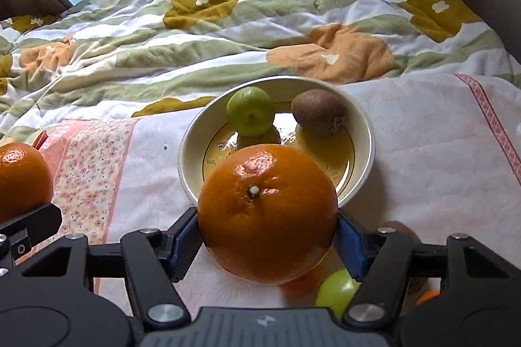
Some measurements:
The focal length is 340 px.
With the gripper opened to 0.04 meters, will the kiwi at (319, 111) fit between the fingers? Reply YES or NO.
NO.
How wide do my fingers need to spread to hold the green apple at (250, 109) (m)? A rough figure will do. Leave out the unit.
0.05
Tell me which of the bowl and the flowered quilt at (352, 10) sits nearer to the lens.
bowl
